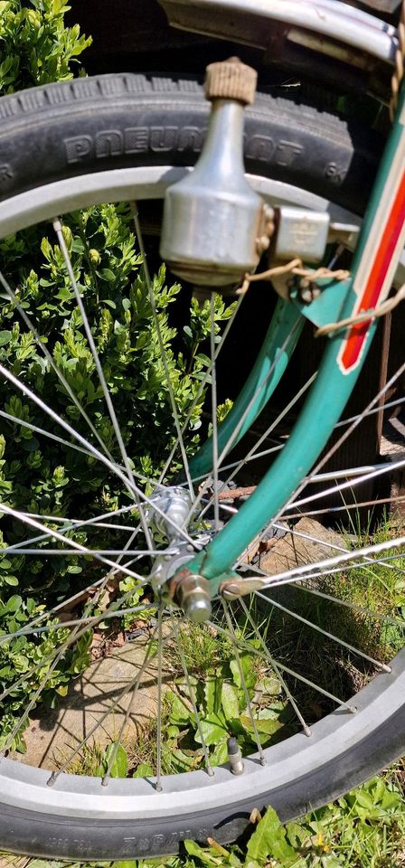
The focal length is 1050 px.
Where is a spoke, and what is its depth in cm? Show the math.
Position in the image: (99, 371)
Opposite edges: (56, 219), (151, 547)
Apparent size = √((151 - 56)² + (547 - 219)²) = 341 px
Real size ≈ 18.4 cm
Depth = focal length × real size / apparent size = 1050 × 18.4 / 341 = 56.7 cm
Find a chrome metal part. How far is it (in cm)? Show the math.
Position in the image: (214, 208)
Opposite edges: (203, 287), (227, 61)
Apparent size = √((227 - 203)² + (287 - 61)²) = 227 px
Real size ≈ 9.9 cm
Depth = focal length × real size / apparent size = 1050 × 9.9 / 227 = 45.8 cm
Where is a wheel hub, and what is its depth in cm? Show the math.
Position in the image: (174, 562)
Opposite edges: (164, 490), (192, 620)
Apparent size = √((192 - 164)² + (620 - 490)²) = 133 px
Real size ≈ 7.3 cm
Depth = focal length × real size / apparent size = 1050 × 7.3 / 133 = 57.6 cm
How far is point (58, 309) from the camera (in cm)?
65.9
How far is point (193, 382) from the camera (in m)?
0.76
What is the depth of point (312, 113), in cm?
49.3
